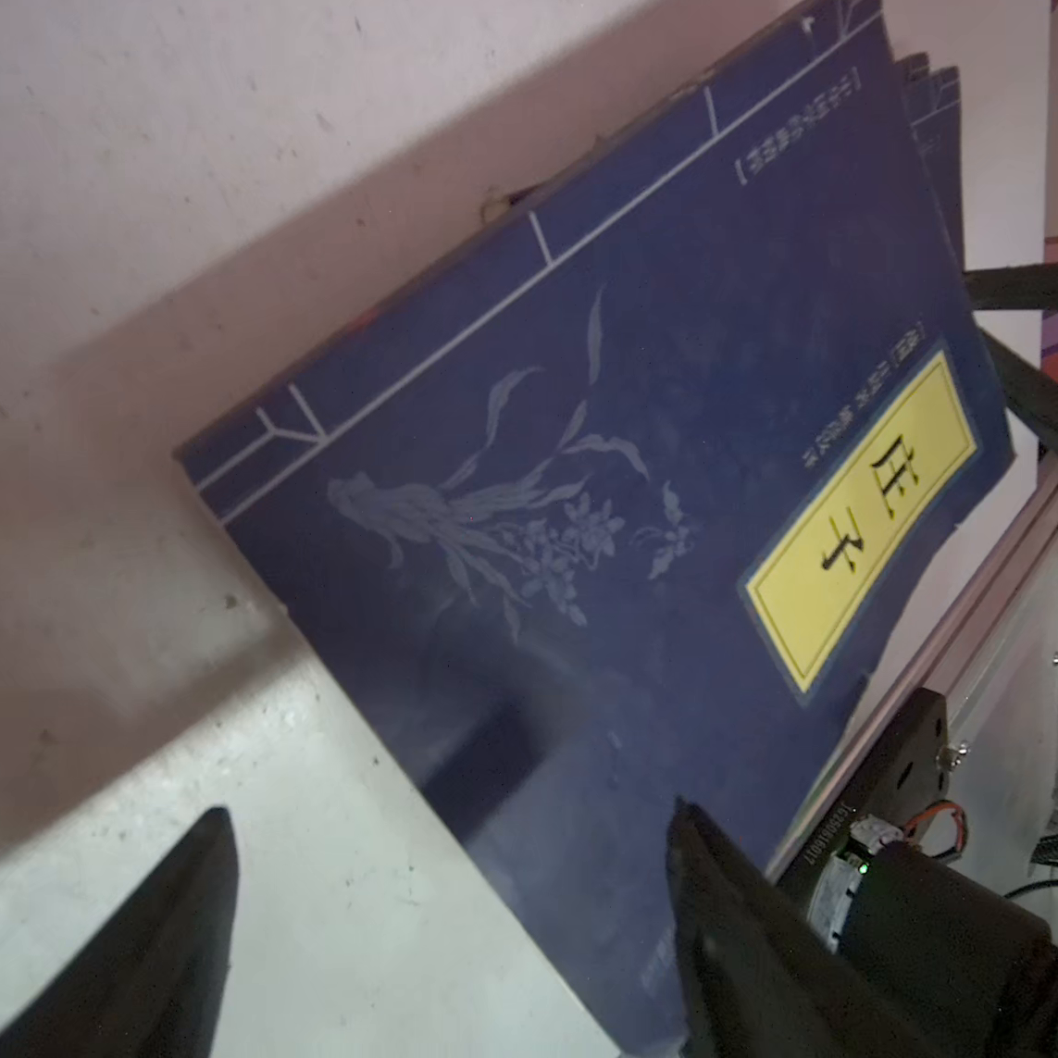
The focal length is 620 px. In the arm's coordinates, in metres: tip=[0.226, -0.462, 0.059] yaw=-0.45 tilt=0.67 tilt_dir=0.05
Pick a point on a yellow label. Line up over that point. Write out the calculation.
Yellow label: at (810, 585)
Spot straight below the gripper: (331, 722)
Error right in the image ≈ 0.096 m
Error up in the image ≈ 0.023 m
Image right, in the arm's axes = (cos(yaw), sin(yaw)) = (cos(-0.45), sin(-0.45)) = (0.900, -0.435)
Image up, in the arm's axes = (-sin(yaw), cos(yaw)) = (0.435, 0.900)
Move = error right × image right + error up × image up = 0.096 × (0.900, -0.435) + 0.023 × (0.435, 0.900) = (0.096, -0.021) m
Goal = tip + move = (0.226, -0.462) + (0.096, -0.021) = (0.322, -0.483) m
Distance to move = √(0.096² + (-0.021)²) = 0.098 m
Lined up already (within 0.02 m)? 0.098 ≥ 0.02, so no
